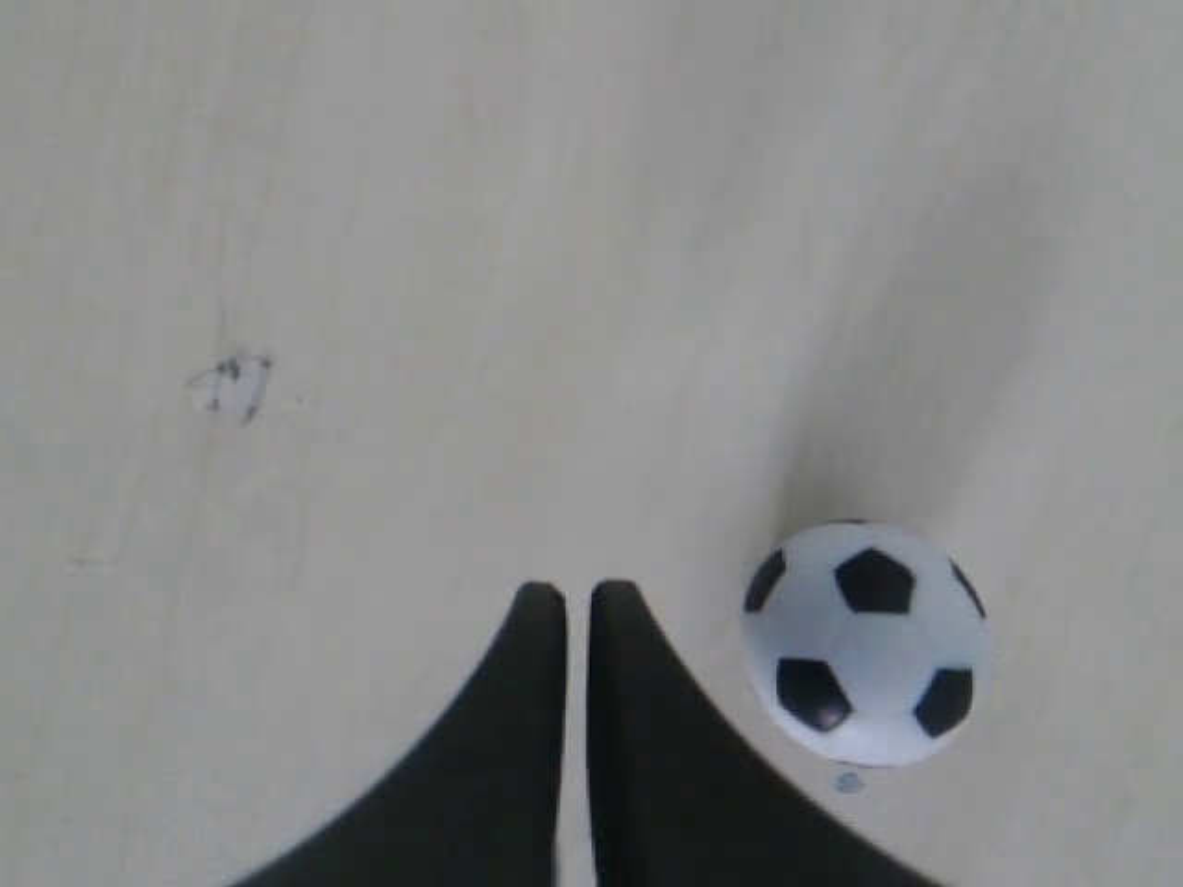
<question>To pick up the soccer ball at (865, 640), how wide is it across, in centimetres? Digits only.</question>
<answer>3.3</answer>
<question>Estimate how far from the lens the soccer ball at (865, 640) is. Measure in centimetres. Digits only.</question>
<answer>12.3</answer>
